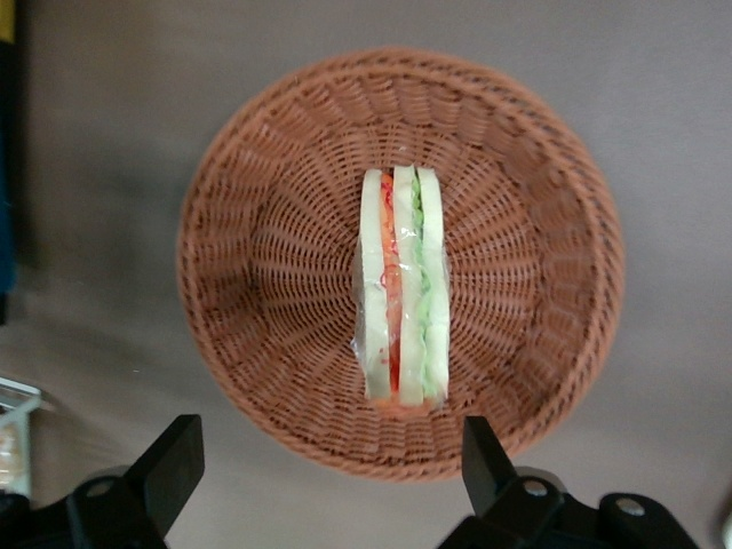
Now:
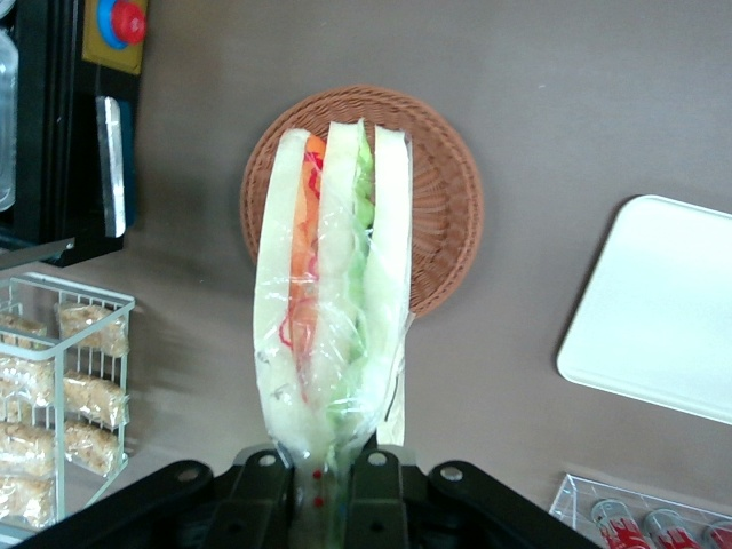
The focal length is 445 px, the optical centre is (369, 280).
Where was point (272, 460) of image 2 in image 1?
on the gripper
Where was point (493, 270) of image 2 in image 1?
[615, 380]
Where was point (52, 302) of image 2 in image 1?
out of view
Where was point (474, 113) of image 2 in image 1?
[599, 105]
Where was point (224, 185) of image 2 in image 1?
[164, 226]
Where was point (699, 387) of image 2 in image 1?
out of view
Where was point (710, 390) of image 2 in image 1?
out of view
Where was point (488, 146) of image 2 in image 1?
[623, 166]
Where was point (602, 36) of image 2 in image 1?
out of view
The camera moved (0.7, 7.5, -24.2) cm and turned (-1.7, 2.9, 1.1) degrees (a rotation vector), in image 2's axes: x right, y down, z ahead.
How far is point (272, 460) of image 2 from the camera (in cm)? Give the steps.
In image 1: it moves with the camera, so can't triangulate
Estimated depth ≈ 11.6 cm
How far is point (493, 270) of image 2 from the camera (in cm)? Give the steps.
In image 1: (615, 380)
Lens distortion: small
Corrected for the turn = (615, 380) rotated by (1.7, -2.9, -1.1) degrees = (587, 359)
Disparity in x = 587 − 493 = 94 px
Pixels from centre = 587 − 369 = 218 px
Depth = (focal length × move right − pixels from centre × move ahead) / disparity = (445 × 0.7 − 218 × (-24.2)) / 94 = (311.5 − (-5275.6)) / 94 = 5587.1 / 94 = 59.4 cm
